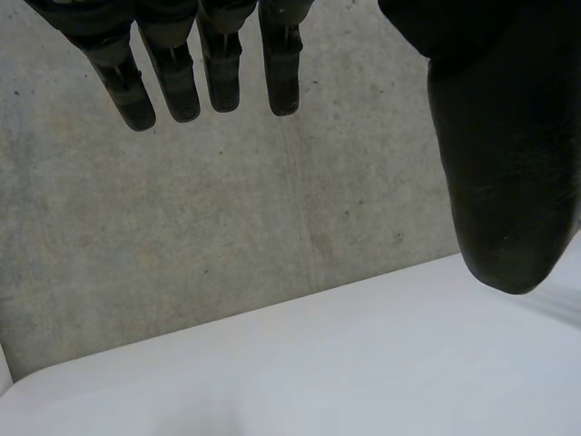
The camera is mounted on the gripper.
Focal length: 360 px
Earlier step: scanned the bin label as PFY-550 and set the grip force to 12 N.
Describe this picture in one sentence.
Black robot fingers reach in from the top of the view, with a speckled grey floor and a smooth white surface beyond them.
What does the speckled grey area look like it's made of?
It looks like concrete.
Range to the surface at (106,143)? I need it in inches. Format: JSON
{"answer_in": 24.6}
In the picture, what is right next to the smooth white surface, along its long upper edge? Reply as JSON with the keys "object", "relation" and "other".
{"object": "grey floor", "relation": "next to", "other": "white surface"}
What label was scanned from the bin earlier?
PFY-550
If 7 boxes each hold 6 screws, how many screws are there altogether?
There are 42 screws altogether.
